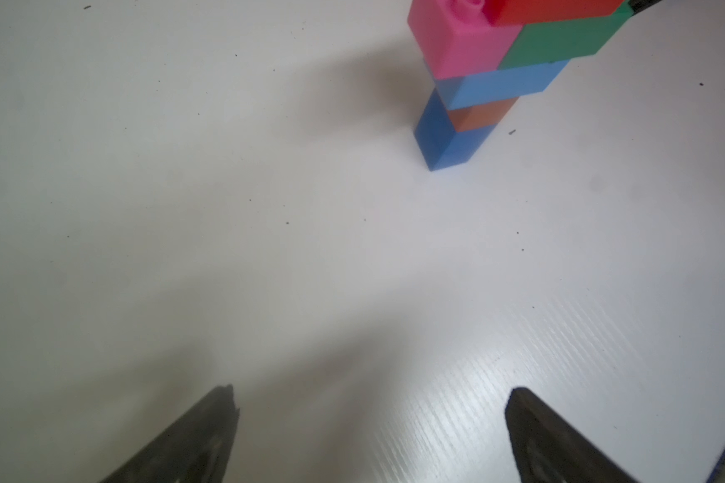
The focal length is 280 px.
Q1. Find the left/right offset of the blue block near [449, 147] relative to the tips of the gripper. Use millimetres. A rough figure will do.
A1. right by 47

Q2. Distance and direction, both horizontal and vertical, from the gripper's aim to the orange brick near [479, 116], in millimetres? A rough figure will do.
A2. right by 58, up by 78

Q3. Across and up/down, how far is the pink toy block near [462, 46] from where the TCP is pointing, in millimetres? A rough figure will do.
A3. right by 34, up by 103

Q4. would 200mm of forward travel leave the gripper short of the orange brick near [479, 116]
A4. No.

